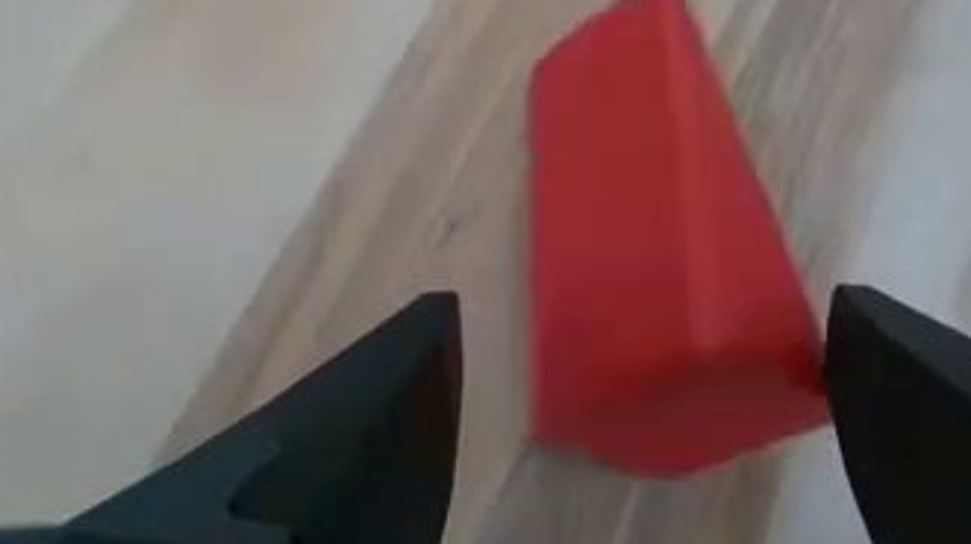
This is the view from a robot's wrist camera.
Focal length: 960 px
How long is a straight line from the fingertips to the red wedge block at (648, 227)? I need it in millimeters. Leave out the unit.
15
